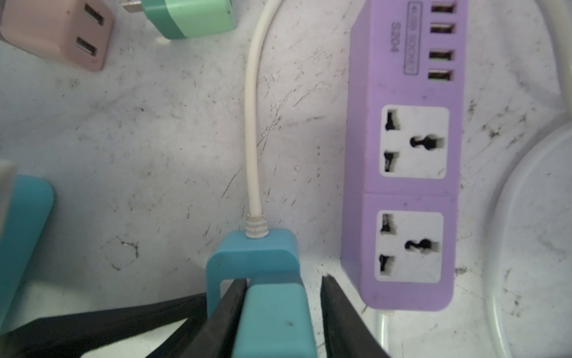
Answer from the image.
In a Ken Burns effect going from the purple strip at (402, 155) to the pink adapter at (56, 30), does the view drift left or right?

left

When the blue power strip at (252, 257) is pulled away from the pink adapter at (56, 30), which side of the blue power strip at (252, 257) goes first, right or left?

right

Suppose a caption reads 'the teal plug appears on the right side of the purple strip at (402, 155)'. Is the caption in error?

yes

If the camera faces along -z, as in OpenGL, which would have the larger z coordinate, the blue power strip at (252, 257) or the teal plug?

the teal plug

